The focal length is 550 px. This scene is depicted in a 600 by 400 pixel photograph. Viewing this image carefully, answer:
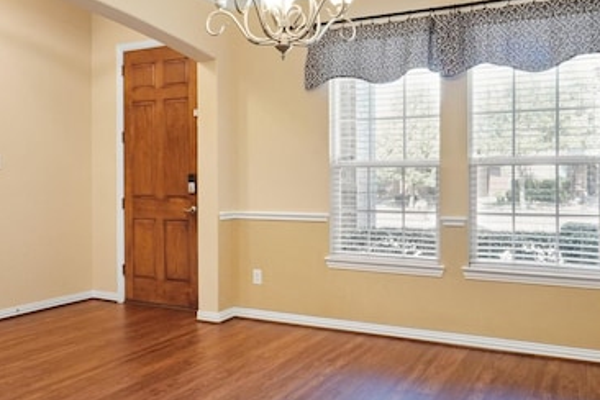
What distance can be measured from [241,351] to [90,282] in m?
2.53

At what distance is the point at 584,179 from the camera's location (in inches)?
138

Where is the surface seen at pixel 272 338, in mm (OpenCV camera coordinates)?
(-201, 1023, 4099)

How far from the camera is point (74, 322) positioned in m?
4.64

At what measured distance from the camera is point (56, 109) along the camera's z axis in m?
5.20

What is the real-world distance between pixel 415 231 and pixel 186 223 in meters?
2.17

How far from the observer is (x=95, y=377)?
3.30 meters

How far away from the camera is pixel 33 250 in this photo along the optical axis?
4.99 metres

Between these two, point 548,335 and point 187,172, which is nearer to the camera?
point 548,335

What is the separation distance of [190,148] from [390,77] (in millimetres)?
1987

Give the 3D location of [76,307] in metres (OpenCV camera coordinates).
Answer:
(-2.11, 1.01, 5.21)

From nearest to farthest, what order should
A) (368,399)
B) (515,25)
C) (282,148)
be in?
(368,399) < (515,25) < (282,148)

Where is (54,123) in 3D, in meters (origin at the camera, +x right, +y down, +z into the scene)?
(-2.32, -0.72, 5.18)

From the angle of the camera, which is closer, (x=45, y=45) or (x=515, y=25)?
(x=515, y=25)

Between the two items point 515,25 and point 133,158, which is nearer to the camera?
point 515,25

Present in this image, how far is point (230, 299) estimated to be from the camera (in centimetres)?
472

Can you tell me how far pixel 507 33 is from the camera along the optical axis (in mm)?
3624

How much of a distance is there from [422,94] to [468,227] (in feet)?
3.30

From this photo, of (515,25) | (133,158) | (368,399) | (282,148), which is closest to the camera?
(368,399)

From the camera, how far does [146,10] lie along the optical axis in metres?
3.77

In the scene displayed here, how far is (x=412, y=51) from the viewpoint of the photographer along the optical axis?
3.93 meters

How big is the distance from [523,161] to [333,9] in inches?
71.8

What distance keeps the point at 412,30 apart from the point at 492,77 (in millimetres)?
666
